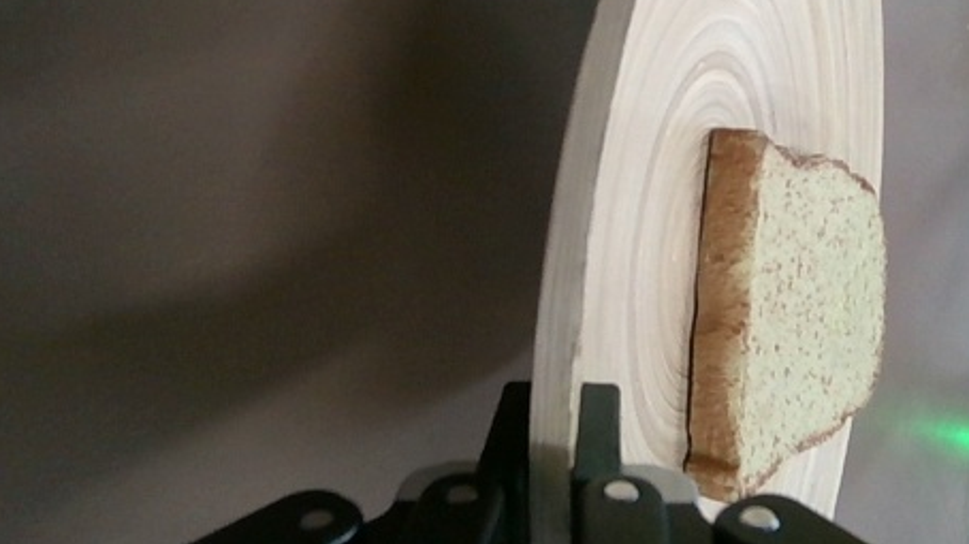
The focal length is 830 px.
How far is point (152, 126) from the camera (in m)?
0.191
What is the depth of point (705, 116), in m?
0.252
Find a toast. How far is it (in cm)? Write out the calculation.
Position in the image: (795, 314)
Opposite edges: (775, 472), (802, 153)
Size in pixels = √((802 − 775)² + (472 − 153)²) = 320 px
Real size ≈ 10.7 cm
Depth = focal length × real size ÷ size in pixels = 830 × 10.7 ÷ 320 = 27.8 cm
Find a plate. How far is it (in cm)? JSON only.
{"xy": [754, 16], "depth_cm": 26.3}
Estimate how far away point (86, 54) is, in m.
0.178
